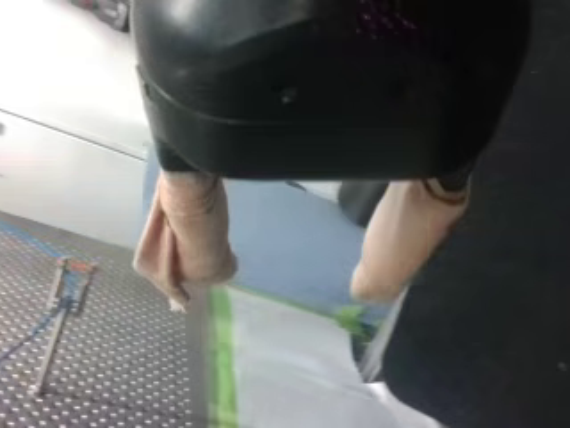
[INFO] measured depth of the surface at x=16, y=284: 28.9 inches
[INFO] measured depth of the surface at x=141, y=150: 54.7 inches
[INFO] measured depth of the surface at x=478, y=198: 33.7 inches
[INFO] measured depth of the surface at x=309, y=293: 44.8 inches
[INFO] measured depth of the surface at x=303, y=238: 51.8 inches
